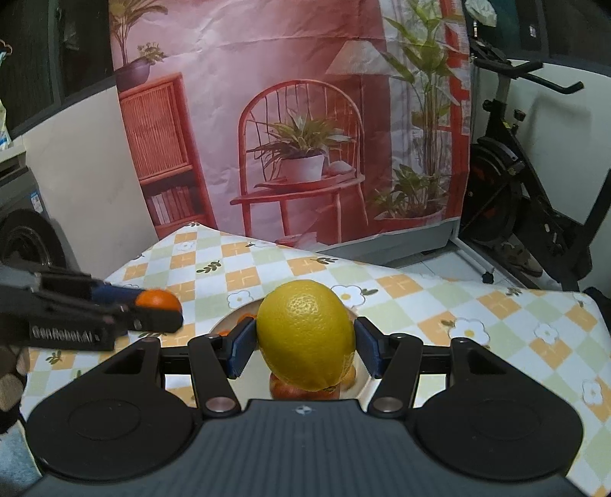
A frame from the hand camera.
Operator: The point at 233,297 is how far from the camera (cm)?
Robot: About 42.7 cm.
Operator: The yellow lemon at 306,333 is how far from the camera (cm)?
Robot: About 11.9 cm.
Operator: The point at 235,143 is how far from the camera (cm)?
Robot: About 80.4 cm.
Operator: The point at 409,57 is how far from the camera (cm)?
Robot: About 77.3 cm.
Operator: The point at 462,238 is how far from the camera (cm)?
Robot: About 124.2 cm.
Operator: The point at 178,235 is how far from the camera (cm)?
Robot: About 64.2 cm.
